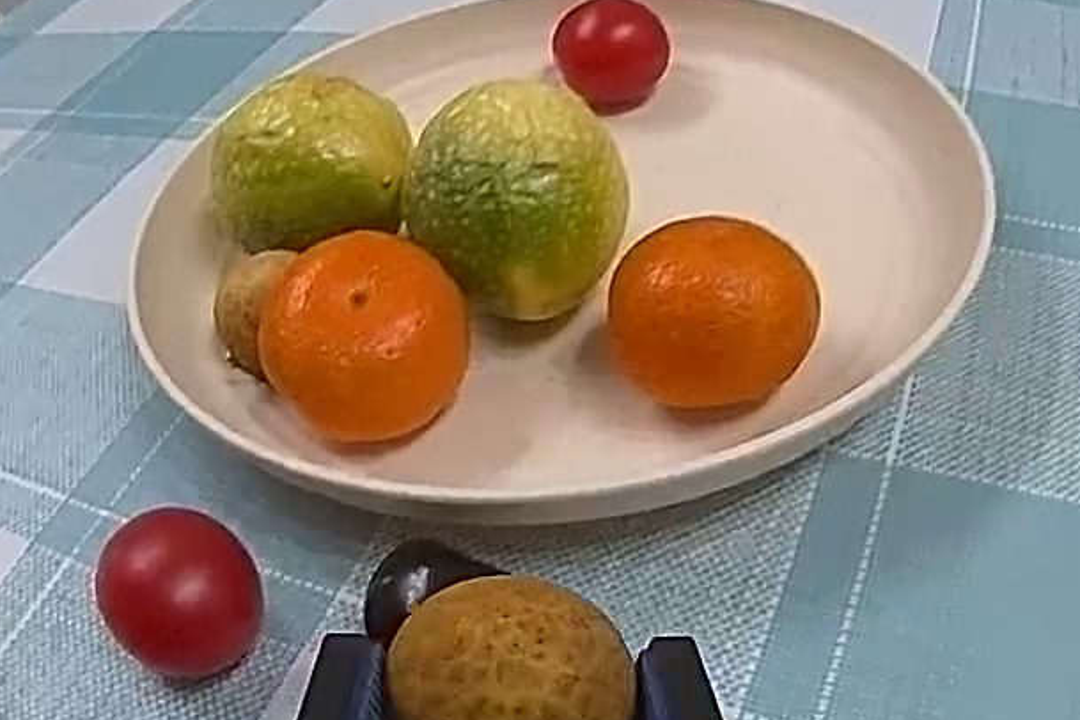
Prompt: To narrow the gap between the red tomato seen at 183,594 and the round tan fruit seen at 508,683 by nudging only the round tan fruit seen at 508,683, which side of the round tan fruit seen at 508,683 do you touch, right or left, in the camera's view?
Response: Right.

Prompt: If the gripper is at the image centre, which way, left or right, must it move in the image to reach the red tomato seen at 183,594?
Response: Left.

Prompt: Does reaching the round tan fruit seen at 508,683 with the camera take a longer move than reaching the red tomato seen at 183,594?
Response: No.

